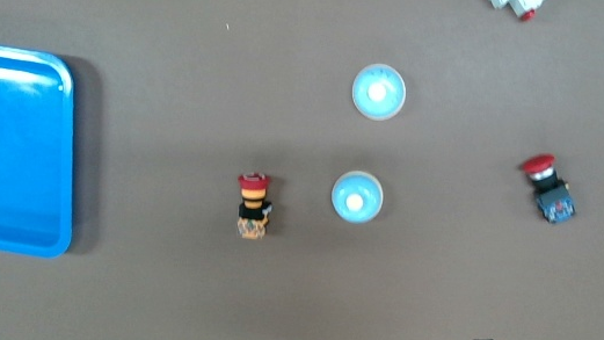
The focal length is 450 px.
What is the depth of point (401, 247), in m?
0.579
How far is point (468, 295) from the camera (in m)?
0.583
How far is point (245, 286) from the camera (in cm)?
60.7
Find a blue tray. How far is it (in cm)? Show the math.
Position in the image: (34, 80)
Endpoints: (34, 51), (34, 254)
Size in pixels = 254 − 51 = 203 px
Actual size ≈ 26.2 cm
Distance = focal length × actual size / size in pixels = 450 × 26.2 / 203 = 58.1 cm
